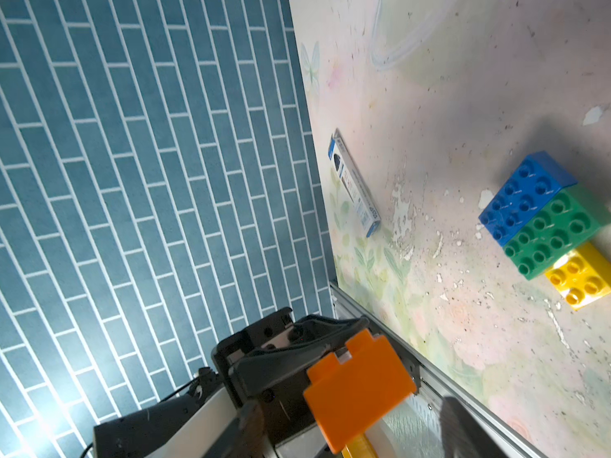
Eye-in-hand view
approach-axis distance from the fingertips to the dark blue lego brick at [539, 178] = 13.3 centimeters
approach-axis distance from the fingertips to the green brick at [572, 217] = 11.0 centimeters
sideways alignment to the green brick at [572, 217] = right 14.7 centimeters
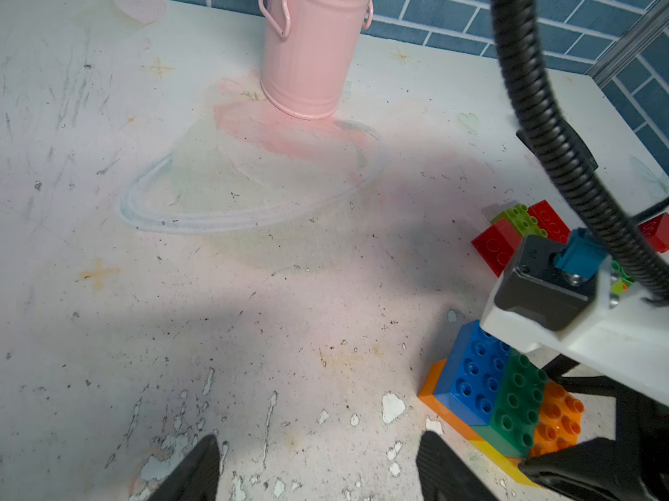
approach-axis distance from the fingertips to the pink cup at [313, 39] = 24.9 centimeters
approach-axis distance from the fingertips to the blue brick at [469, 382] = 8.2 centimeters
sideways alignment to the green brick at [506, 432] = right 12.3 centimeters
